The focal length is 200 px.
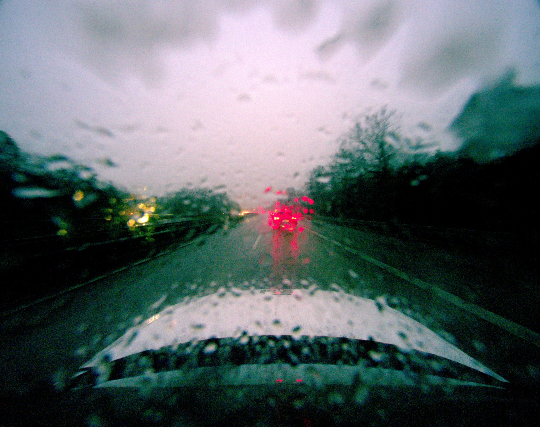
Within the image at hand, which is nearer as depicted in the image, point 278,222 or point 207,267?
point 207,267

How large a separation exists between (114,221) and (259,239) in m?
6.47

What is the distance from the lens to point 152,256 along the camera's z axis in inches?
286

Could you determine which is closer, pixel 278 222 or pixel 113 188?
pixel 278 222

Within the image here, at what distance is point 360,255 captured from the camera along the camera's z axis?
22.9ft

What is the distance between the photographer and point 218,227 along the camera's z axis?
1957cm

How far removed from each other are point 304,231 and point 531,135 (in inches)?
438

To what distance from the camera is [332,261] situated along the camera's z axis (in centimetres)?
621

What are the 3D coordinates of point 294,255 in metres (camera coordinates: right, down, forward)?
(0.70, 1.46, 6.98)

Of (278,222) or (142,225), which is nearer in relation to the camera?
(142,225)

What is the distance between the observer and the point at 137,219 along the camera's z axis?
9272 millimetres

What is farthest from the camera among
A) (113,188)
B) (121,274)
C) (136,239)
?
(113,188)

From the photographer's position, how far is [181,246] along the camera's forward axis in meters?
9.34

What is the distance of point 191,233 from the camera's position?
13.6 meters

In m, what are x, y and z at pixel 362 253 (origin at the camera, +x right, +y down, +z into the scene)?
(3.19, 1.45, 7.24)

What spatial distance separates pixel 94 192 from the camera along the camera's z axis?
36.7 metres

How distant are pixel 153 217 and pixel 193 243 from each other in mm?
2507

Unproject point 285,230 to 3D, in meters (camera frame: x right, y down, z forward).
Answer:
(0.81, 1.19, 13.67)

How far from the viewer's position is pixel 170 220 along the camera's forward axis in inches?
509

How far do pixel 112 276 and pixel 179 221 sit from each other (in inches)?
373

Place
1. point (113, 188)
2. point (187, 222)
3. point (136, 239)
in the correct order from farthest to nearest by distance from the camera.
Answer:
point (113, 188)
point (187, 222)
point (136, 239)

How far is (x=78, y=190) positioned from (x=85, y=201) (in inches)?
86.8

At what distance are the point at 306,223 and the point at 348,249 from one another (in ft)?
18.7
